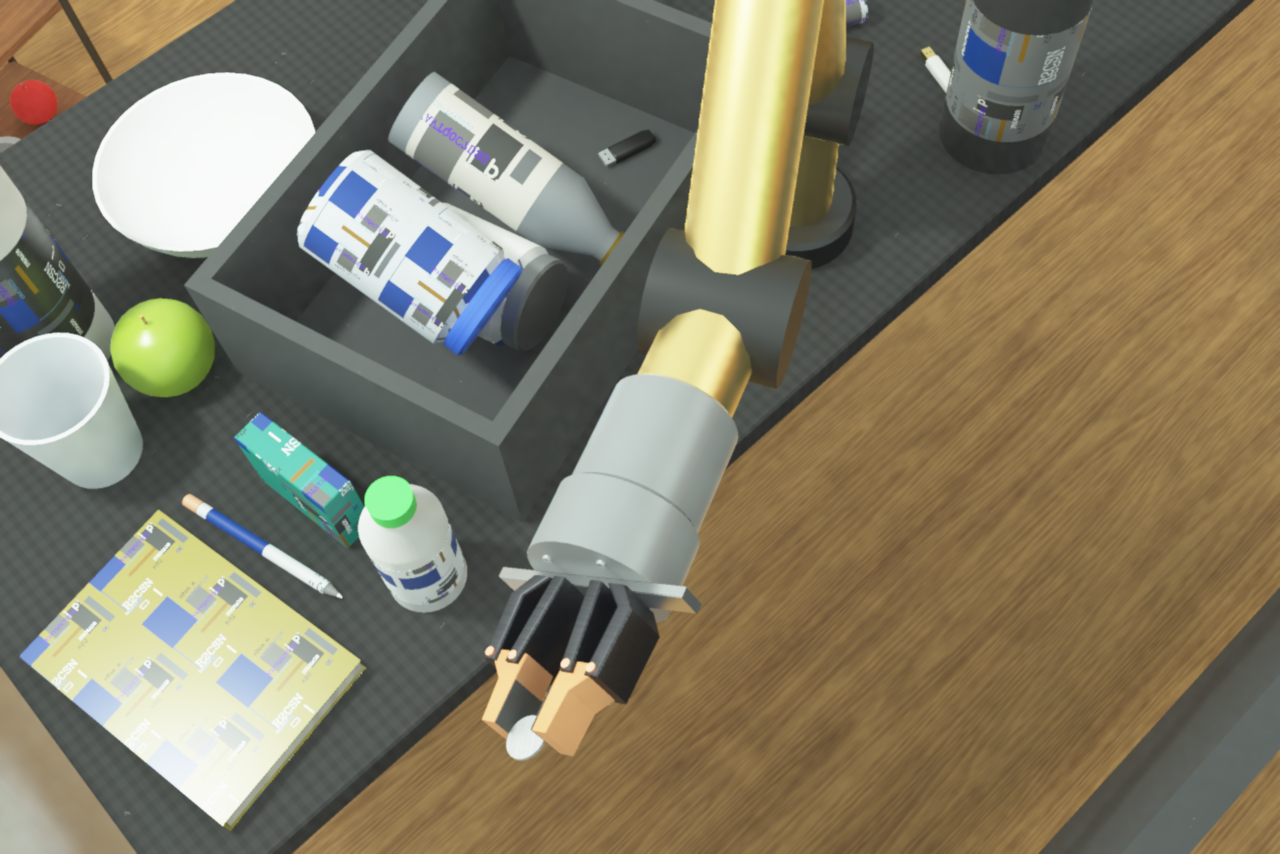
The distance between the lens and the bottle at (502, 170) is 39 inches.
Looking through the camera, the bowl at (196, 159) is about 45 inches away.
Measured from the camera, the coin at (523, 740) is 24 inches away.
